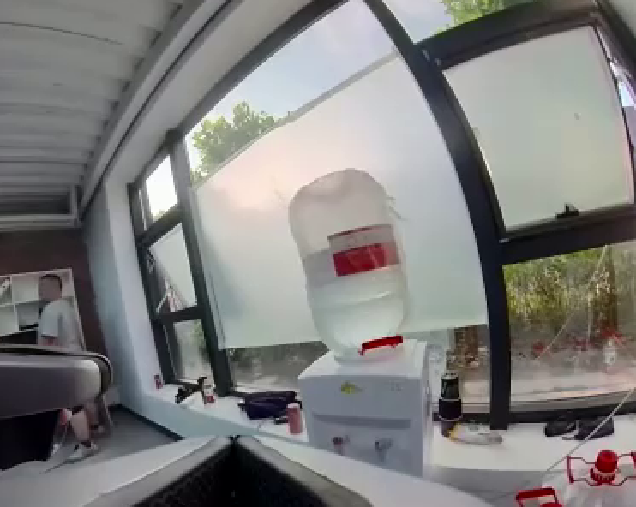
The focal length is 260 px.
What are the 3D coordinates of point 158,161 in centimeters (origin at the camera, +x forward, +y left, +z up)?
(218.1, 144.2, 95.6)

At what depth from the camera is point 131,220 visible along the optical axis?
2.293 meters

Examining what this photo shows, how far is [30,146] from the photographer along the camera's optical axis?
142.5cm

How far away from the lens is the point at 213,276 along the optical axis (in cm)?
182.3

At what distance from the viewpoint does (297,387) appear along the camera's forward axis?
1.495m

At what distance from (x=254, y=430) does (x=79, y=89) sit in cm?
271.8

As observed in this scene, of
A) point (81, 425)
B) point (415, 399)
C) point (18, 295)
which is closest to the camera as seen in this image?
point (415, 399)

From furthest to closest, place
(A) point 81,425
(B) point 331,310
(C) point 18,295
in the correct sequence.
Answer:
(C) point 18,295, (A) point 81,425, (B) point 331,310

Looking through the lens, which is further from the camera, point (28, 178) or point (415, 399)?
point (28, 178)

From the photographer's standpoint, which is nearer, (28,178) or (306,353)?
(306,353)

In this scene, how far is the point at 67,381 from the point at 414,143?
1.349 m

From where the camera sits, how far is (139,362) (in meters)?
1.914

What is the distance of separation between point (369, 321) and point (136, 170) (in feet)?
8.967

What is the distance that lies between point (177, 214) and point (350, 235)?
180.9 centimetres

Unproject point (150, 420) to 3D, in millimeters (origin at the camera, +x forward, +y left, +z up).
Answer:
(1813, 1572, -1618)

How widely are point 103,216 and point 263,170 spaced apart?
1943 mm

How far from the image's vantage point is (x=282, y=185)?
152.9 centimetres

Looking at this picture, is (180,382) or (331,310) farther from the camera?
(180,382)

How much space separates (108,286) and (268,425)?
2290mm

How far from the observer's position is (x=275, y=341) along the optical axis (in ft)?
5.100

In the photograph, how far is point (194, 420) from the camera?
1.412 meters

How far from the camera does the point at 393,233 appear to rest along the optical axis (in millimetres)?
694

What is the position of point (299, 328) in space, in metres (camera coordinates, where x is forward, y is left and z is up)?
(1.470, 0.097, -0.425)
